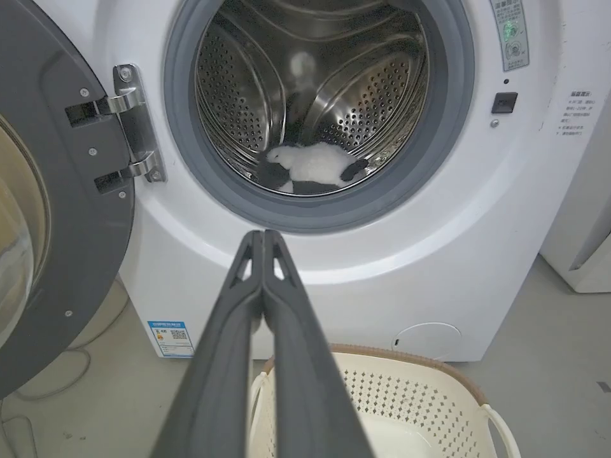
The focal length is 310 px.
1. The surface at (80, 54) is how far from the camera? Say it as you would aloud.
Twenty-seven centimetres.
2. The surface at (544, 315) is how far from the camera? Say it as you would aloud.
Seventy-two centimetres.
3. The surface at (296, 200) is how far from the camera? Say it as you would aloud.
Forty-nine centimetres.
